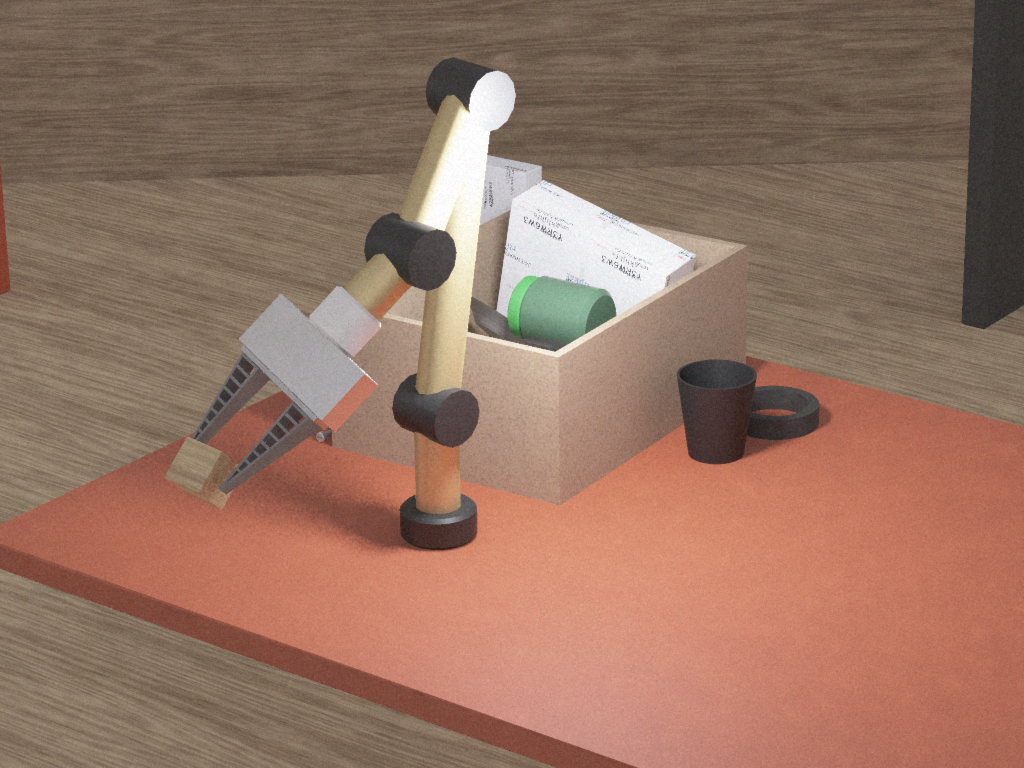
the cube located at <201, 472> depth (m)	3.03
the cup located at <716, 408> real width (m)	0.07
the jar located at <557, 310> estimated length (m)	0.11
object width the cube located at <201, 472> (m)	0.05
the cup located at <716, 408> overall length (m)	0.12
